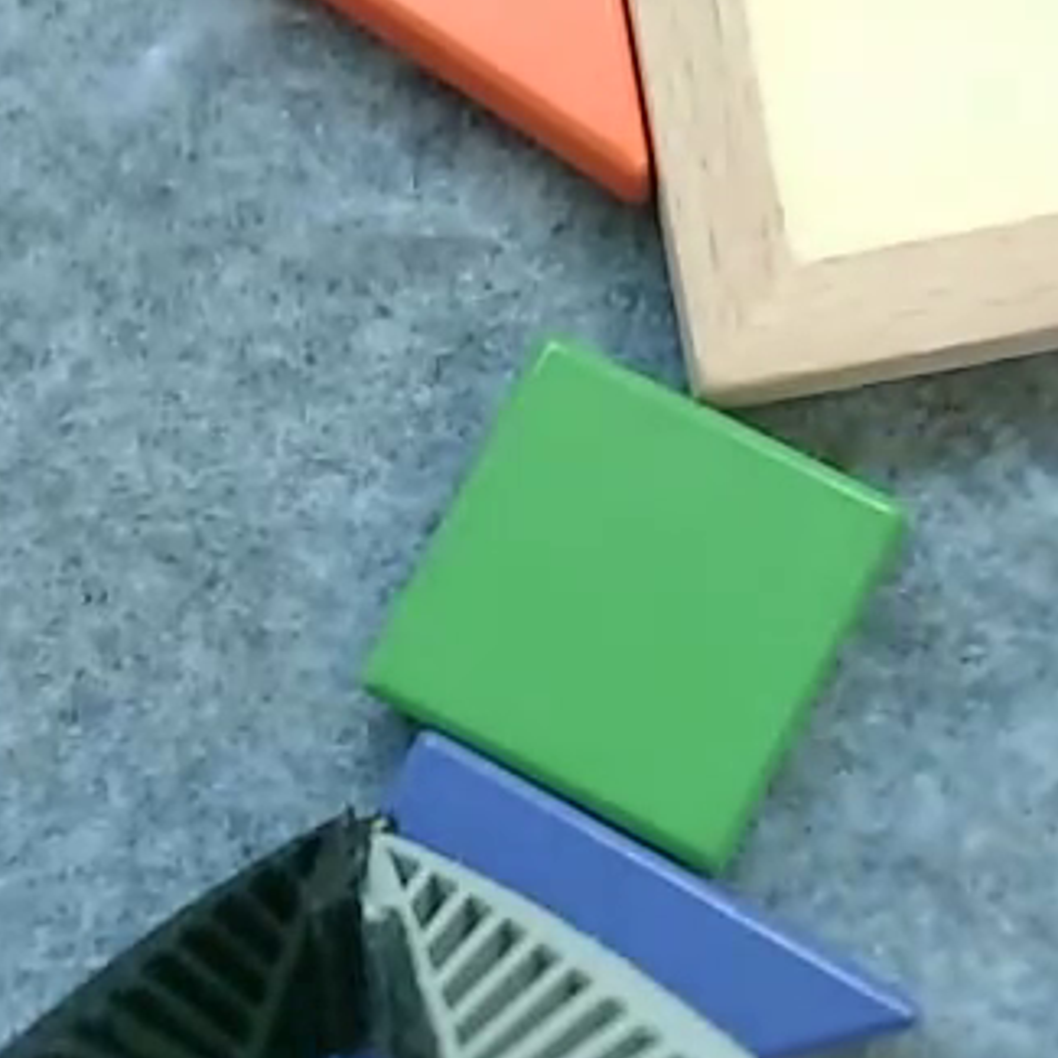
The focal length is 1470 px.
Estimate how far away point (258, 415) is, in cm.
14.0
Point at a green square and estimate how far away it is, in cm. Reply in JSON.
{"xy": [629, 603], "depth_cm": 12.5}
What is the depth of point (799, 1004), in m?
0.12
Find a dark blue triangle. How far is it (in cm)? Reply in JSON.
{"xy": [782, 994], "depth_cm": 12.1}
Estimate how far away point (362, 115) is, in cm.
14.1
